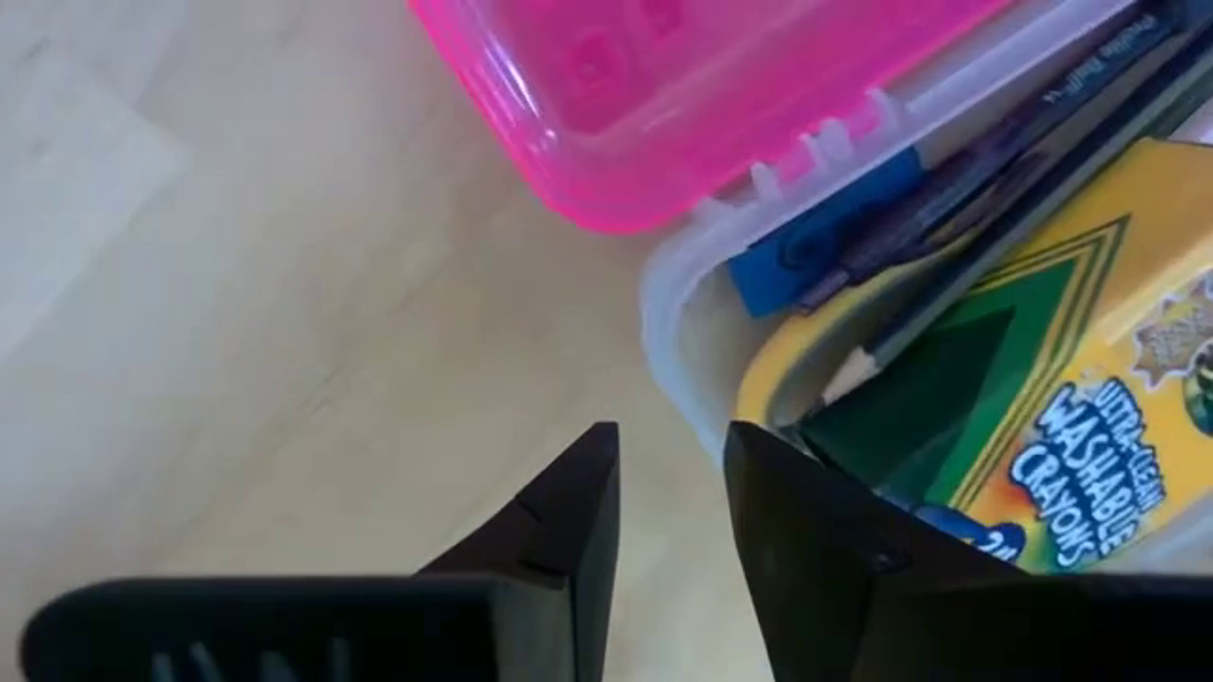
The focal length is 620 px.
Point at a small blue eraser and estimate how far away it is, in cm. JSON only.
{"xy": [815, 247], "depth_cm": 13.8}
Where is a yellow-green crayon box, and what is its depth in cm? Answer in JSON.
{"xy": [1024, 446], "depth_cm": 11.7}
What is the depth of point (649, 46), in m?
0.12
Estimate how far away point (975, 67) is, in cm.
13.0
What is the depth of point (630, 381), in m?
0.15
